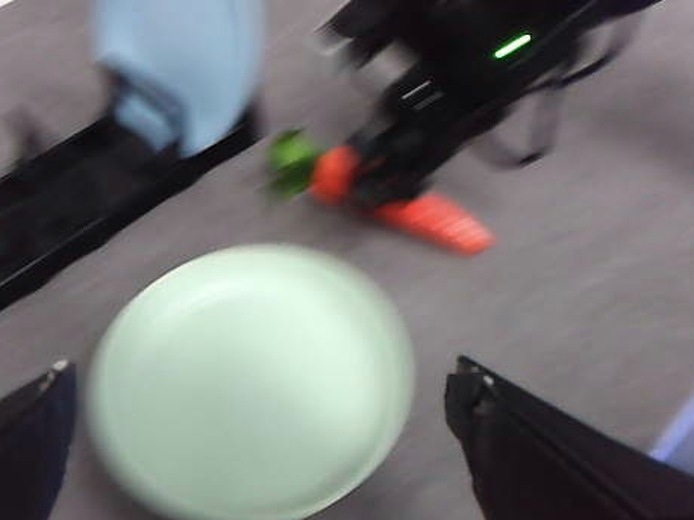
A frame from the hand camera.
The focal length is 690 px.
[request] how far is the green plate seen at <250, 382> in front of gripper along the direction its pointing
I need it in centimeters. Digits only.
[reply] 28.9
